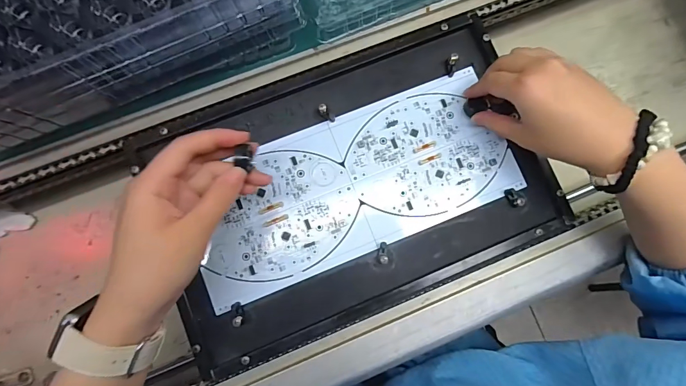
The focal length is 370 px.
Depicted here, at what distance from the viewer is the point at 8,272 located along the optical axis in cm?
46.5

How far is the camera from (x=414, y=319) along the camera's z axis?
33.4 centimetres

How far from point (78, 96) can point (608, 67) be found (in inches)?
23.53

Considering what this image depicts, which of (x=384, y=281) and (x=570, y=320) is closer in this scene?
(x=384, y=281)

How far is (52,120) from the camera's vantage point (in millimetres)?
320

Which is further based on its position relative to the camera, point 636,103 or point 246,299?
point 636,103

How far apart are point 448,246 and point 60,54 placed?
0.33m

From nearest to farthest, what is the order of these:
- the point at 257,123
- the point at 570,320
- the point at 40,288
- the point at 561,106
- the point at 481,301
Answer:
1. the point at 561,106
2. the point at 481,301
3. the point at 257,123
4. the point at 40,288
5. the point at 570,320

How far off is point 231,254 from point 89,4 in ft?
0.71

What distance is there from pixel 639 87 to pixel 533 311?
0.81 meters

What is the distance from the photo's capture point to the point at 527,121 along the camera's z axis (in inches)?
11.32

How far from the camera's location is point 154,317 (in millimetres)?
253

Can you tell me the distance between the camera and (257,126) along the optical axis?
369mm

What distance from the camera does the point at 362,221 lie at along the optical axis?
0.36m

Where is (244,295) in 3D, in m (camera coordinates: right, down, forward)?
(-0.090, 0.094, 0.351)

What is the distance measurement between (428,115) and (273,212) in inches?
7.06

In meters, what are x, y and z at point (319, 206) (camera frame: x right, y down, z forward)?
(-0.022, 0.013, 0.358)

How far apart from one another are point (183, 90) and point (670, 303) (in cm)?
44.5

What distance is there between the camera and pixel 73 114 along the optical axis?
0.33 meters

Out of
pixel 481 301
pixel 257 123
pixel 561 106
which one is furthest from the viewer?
pixel 257 123

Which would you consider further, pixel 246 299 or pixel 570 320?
pixel 570 320

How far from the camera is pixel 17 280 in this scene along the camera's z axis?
46.1cm

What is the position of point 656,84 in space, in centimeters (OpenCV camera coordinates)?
(41.9, -14.5, 47.7)
